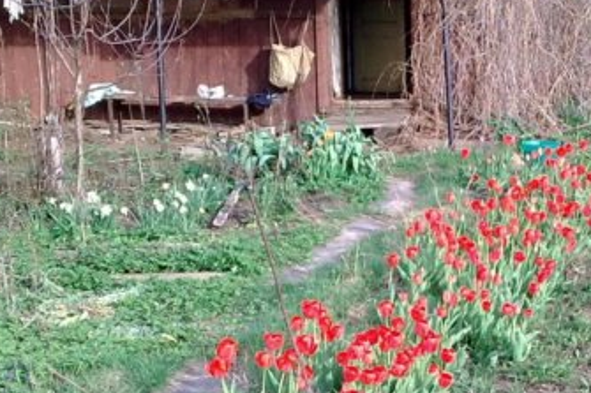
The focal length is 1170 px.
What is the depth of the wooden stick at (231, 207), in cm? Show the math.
Endpoints: (245, 182), (214, 229)
Physical size ≈ 41.4 cm
Apparent size = √((245 - 214)² + (229 - 182)²) = 56 px
Distance = focal length · physical size / apparent size = 1170 · 41.4 / 56 = 865.0 cm
